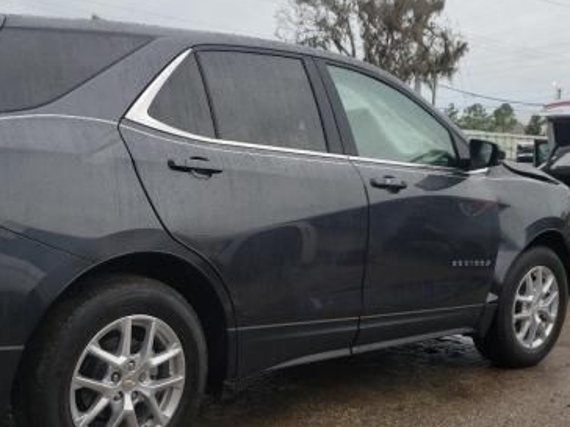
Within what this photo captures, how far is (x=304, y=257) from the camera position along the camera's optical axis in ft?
11.9

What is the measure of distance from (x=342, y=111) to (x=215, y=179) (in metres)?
0.98

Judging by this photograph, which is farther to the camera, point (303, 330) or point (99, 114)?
point (303, 330)

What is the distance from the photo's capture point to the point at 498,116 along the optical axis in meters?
56.1

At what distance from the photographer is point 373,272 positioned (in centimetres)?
397

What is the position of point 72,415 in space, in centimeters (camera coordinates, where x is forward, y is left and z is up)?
(290, 76, -72)

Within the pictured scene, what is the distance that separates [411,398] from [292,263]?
1382mm

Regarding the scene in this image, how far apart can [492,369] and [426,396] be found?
2.64ft

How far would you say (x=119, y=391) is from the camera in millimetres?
3038

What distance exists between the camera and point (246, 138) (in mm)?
3535

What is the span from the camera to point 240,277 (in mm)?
3378

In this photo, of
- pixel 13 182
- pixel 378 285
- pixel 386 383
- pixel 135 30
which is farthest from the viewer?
pixel 386 383

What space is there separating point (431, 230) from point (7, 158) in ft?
7.60

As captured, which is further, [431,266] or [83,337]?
[431,266]

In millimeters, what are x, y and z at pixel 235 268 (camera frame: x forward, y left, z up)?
(3354, 201, -223)

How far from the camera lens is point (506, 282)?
16.0 feet

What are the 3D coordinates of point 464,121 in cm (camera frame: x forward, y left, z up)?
(5264, -1112, 575)

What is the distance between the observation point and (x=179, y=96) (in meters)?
3.34

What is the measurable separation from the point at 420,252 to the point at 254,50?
52.6 inches

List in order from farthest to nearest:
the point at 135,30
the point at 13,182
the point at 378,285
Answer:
the point at 378,285 > the point at 135,30 > the point at 13,182

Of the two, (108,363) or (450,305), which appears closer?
(108,363)

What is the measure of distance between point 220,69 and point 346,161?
2.54 ft

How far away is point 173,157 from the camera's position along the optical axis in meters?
3.20
